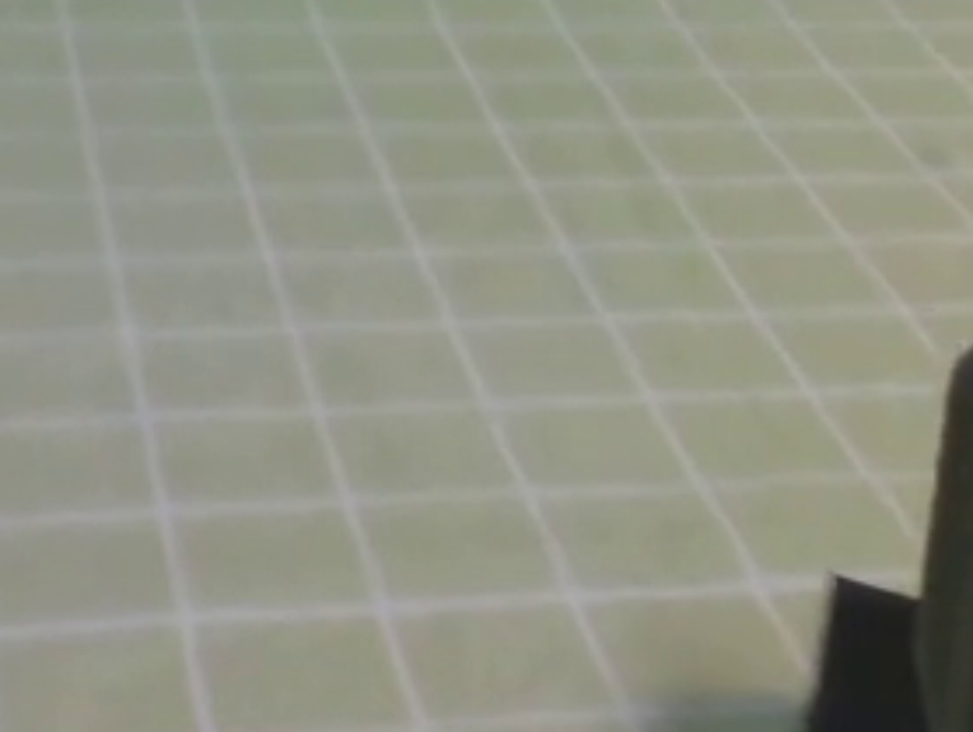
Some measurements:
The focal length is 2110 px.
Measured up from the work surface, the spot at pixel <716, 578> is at 0.0 centimetres.
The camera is 34.7 centimetres above the work surface.
